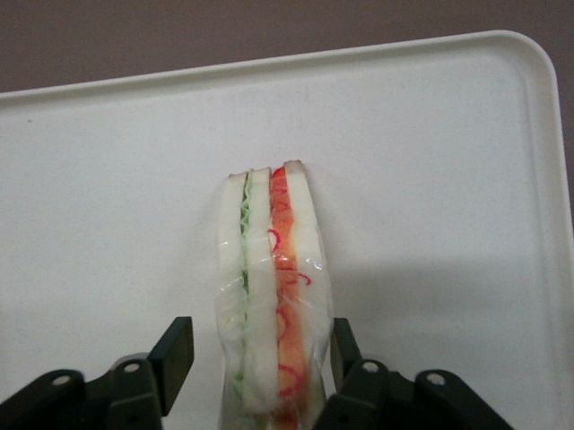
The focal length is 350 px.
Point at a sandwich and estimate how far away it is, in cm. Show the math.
Location: (269, 269)
Edges: (218, 295), (331, 295)
Apparent size = 331 - 218 = 113 px
Physical size ≈ 4.8 cm
Depth = focal length · physical size / apparent size = 350 · 4.8 / 113 = 14.9 cm
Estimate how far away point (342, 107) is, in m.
0.218
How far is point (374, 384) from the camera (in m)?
0.103
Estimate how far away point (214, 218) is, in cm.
21.9
